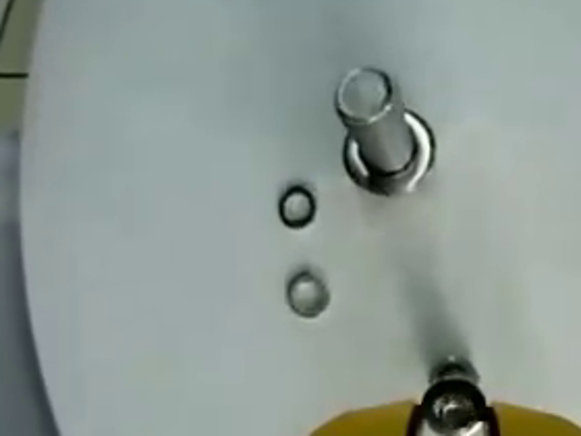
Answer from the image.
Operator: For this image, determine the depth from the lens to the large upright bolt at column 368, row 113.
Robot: It's roughly 0.119 meters from the lens.
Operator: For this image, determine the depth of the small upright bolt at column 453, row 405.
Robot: It's roughly 0.117 meters from the lens.
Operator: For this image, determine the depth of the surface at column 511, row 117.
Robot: It's roughly 0.166 meters from the lens.
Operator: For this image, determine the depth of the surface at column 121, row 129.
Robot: It's roughly 0.242 meters from the lens.
